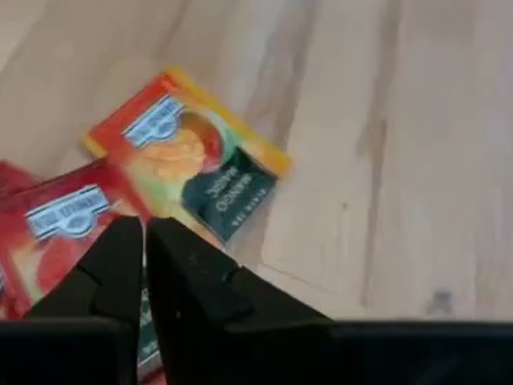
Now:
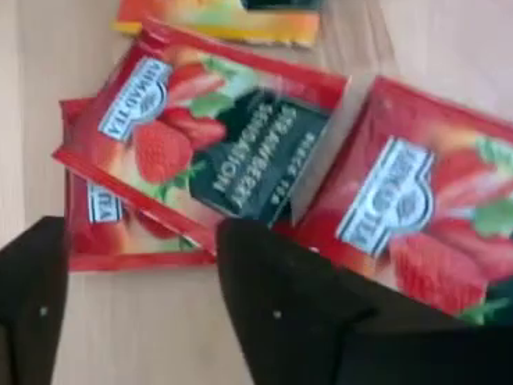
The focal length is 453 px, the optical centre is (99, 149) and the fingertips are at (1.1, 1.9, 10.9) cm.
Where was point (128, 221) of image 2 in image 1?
out of view
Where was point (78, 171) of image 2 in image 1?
out of view
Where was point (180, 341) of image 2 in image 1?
out of view
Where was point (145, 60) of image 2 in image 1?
[95, 186]
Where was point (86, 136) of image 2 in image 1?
[12, 211]
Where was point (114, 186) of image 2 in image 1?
[9, 271]
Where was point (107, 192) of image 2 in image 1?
out of view
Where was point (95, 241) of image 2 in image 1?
out of view
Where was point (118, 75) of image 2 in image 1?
[65, 181]
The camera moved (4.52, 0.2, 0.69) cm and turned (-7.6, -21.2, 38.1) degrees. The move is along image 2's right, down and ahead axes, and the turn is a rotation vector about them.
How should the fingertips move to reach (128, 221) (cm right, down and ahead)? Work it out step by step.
Match in image 1: out of view, so can't triangulate
Depth ~ 15.5 cm
Right of the camera = (x - centre x) * depth / focal length = (128 - 99) * 15.5 / 453 = 1.0 cm
Down from the camera = (y - centre y) * depth / focal length = (221 - 149) * 15.5 / 453 = 2.5 cm
Offset = (right, down, depth) - fingertips = (1.0, 2.5, 15.5) - (1.1, 1.9, 10.9) = (-0.1, 0.6, 4.6) cm
Between the fingers? no
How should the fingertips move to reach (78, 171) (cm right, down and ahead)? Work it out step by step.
Match in image 1: out of view, so can't triangulate
Depth ~ 16.2 cm
Right of the camera = (x - centre x) * depth / focal length = (78 - 99) * 16.2 / 453 = -0.8 cm
Down from the camera = (y - centre y) * depth / focal length = (171 - 149) * 16.2 / 453 = 0.8 cm
Offset = (right, down, depth) - fingertips = (-0.8, 0.8, 16.2) - (1.1, 1.9, 10.9) = (-1.9, -1.1, 5.3) cm
Between the fingers? no
